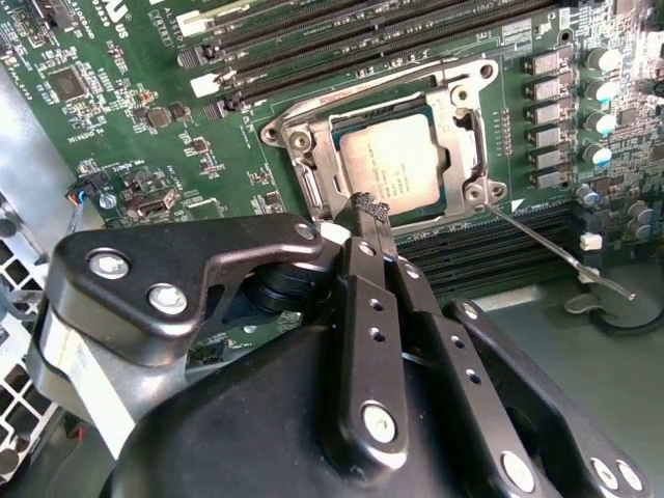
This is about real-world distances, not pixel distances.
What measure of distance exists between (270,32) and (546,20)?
108mm

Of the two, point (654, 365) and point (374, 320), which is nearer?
point (374, 320)

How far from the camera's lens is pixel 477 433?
70 millimetres

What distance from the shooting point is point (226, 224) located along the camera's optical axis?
0.327ft

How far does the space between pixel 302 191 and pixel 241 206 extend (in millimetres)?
32

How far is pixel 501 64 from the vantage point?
0.17m

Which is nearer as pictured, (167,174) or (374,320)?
(374,320)

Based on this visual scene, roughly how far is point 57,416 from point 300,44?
231mm

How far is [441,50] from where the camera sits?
163 mm

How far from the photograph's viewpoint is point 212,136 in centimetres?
18.2

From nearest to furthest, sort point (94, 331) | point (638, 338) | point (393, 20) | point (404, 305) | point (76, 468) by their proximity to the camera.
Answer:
point (94, 331) < point (404, 305) < point (393, 20) < point (638, 338) < point (76, 468)

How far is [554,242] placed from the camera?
20.9 centimetres

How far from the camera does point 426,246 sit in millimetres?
210

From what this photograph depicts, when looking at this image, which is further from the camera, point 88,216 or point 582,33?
point 88,216

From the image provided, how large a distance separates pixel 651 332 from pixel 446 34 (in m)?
0.16

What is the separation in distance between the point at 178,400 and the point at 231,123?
143 millimetres

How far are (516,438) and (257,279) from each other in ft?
0.22

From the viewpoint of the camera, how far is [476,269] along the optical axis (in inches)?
8.63

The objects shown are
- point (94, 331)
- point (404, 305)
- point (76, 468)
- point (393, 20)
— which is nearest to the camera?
point (94, 331)

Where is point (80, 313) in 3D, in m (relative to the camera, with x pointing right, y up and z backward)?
(-0.041, -0.011, -0.067)

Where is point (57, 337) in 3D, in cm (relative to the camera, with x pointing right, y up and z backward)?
(-4.9, -1.6, -7.2)

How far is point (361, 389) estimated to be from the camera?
6.8 cm

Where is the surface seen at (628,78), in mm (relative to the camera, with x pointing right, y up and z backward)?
(125, 71, -170)
